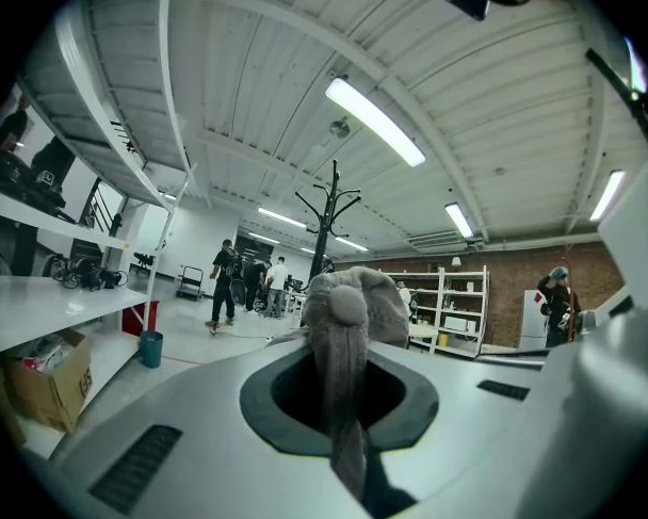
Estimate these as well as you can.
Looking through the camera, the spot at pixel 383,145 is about 1.64 metres away.
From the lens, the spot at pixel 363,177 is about 2.31 metres away.
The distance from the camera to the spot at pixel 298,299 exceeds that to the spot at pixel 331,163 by 1.24 metres.
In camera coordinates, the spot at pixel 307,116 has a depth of 1.47 metres.
